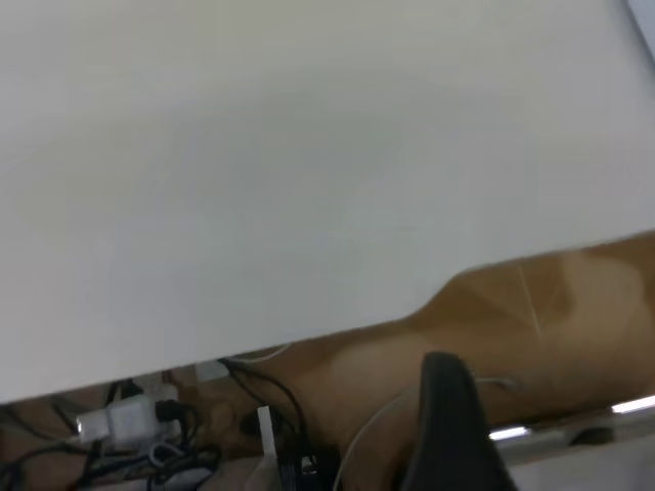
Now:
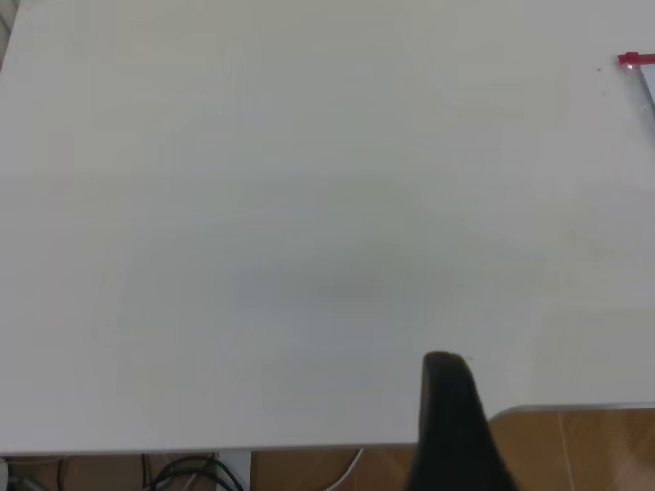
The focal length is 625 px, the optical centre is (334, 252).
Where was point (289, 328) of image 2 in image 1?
[218, 231]
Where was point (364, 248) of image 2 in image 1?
[284, 125]
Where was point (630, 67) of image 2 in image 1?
out of view
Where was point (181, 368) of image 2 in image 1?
[111, 295]
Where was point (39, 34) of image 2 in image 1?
out of view
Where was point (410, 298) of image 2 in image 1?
[343, 174]
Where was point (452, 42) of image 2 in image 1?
out of view
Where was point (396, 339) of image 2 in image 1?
[334, 222]
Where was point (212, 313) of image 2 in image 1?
[130, 230]
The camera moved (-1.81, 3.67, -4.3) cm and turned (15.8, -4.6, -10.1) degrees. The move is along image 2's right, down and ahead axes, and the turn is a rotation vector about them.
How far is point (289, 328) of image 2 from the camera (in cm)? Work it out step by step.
Match in image 1: (218, 231)
Lens distortion: small
Corrected for the turn = (218, 231) rotated by (-15.8, 4.6, 10.1) degrees = (257, 389)
Shift in y = 389 - 328 = 61 px
Pixels from centre = 389 - 252 = 137 px
Depth = (focal length × move down - pixels from centre × move ahead) / shift = (625 × 3.67 - 137 × (-4.3)) / 61 = (2293.75 - (-589.1)) / 61 = 2882.85 / 61 = 47.3 cm
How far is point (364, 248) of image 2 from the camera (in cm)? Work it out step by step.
Match in image 1: (284, 125)
Lens distortion: small
Corrected for the turn = (284, 125) rotated by (-15.8, 4.6, 10.1) degrees = (342, 296)
Shift in y = 296 - 248 = 48 px
Pixels from centre = 296 - 252 = 44 px
Depth = (focal length × move down - pixels from centre × move ahead) / shift = (625 × 3.67 - 44 × (-4.3)) / 48 = (2293.75 - (-189.2)) / 48 = 2482.95 / 48 = 51.7 cm
